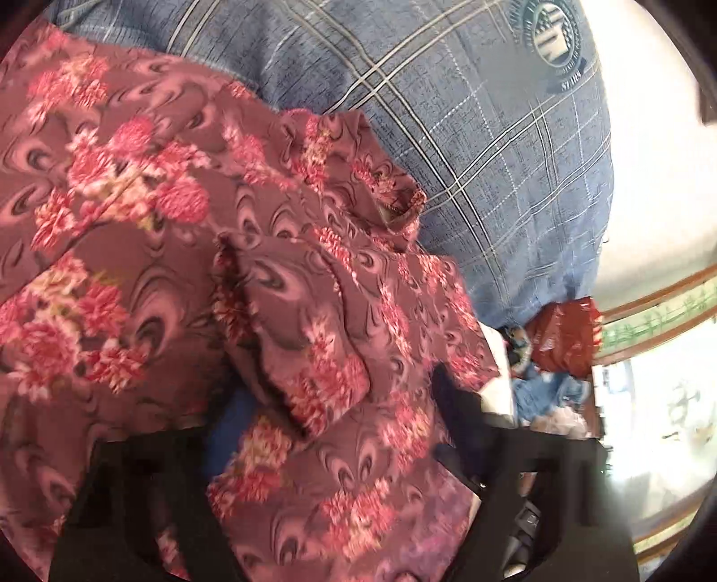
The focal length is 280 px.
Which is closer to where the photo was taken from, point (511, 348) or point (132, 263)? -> That would be point (132, 263).
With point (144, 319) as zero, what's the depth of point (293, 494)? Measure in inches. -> Point (293, 494) is farther by 0.9 inches.
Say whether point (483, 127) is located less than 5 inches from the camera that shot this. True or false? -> false
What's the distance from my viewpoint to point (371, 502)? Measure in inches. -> Roughly 5.3 inches from the viewpoint.
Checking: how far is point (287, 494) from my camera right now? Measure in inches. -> I'd say 3.9 inches.
